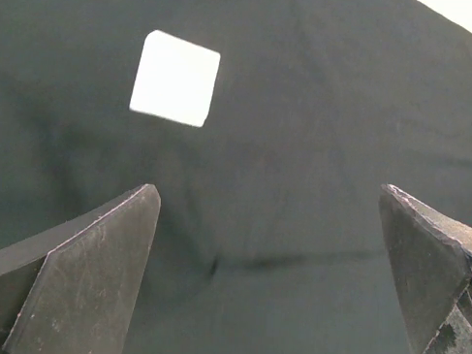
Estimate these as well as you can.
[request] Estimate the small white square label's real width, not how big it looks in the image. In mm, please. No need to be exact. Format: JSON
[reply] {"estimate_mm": 52}
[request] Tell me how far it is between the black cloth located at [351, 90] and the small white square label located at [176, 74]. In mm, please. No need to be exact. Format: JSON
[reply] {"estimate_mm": 155}
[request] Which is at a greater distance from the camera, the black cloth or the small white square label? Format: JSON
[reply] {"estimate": "black cloth"}
